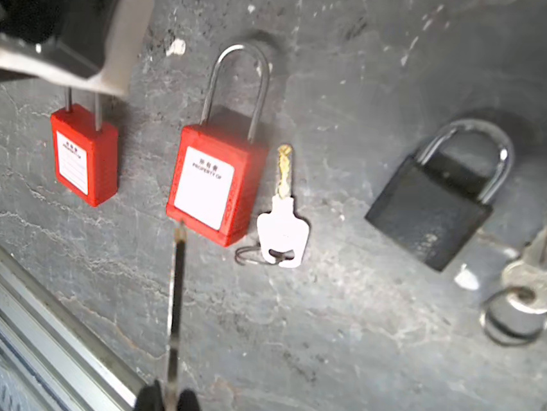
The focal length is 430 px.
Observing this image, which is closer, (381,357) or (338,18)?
(338,18)

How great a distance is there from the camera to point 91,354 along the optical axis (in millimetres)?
295

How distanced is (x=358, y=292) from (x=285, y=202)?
1.86 inches

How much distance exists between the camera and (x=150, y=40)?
0.224 meters

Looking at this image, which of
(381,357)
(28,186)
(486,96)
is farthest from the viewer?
(28,186)

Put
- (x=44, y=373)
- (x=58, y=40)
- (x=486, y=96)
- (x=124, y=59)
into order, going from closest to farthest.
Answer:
1. (x=58, y=40)
2. (x=124, y=59)
3. (x=486, y=96)
4. (x=44, y=373)

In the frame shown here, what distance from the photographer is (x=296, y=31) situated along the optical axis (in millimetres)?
192

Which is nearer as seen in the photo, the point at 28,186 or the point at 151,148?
the point at 151,148

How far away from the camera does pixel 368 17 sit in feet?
0.592

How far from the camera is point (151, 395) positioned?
8.6 cm

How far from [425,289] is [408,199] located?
0.124ft

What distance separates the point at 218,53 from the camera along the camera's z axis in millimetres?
209

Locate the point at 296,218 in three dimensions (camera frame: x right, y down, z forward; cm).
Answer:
(0.8, 0.5, 21.0)

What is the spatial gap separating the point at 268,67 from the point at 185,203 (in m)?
0.072

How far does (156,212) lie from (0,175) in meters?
0.162

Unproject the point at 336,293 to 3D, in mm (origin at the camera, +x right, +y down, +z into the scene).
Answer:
(25, 36, 210)

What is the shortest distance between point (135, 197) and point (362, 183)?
0.130 meters

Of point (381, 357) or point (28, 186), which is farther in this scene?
point (28, 186)

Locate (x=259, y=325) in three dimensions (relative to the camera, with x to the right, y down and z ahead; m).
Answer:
(-0.010, 0.056, 0.231)

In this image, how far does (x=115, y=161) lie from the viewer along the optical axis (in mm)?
241

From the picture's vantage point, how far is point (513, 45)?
0.544 feet

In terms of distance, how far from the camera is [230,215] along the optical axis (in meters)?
0.201
